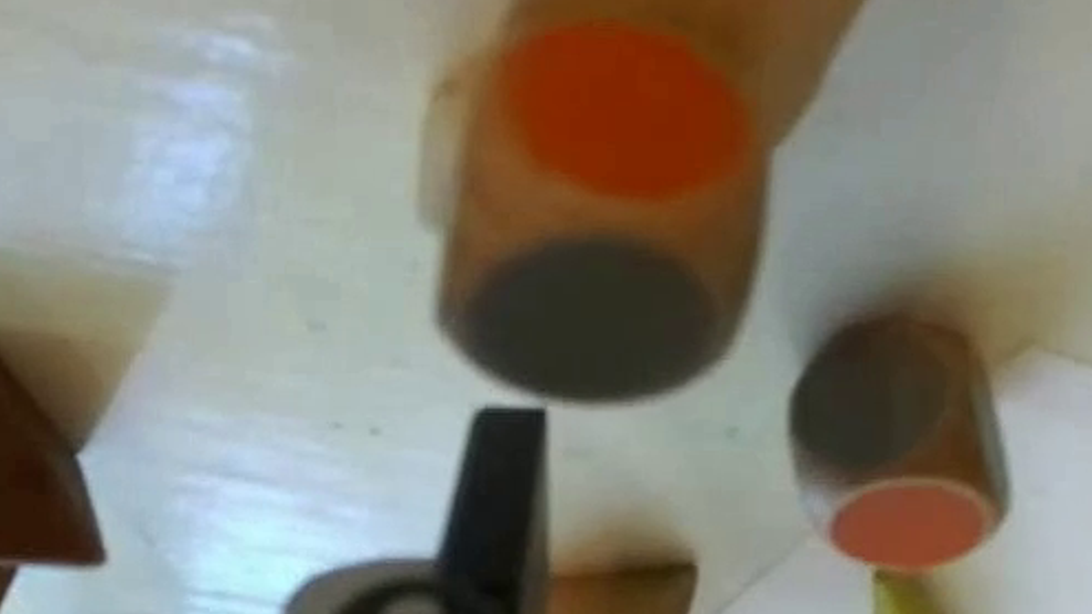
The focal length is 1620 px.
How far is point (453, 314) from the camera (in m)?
0.102
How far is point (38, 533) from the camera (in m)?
0.168
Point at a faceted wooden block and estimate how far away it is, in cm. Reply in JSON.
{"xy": [894, 418], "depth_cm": 16.2}
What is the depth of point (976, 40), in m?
0.139
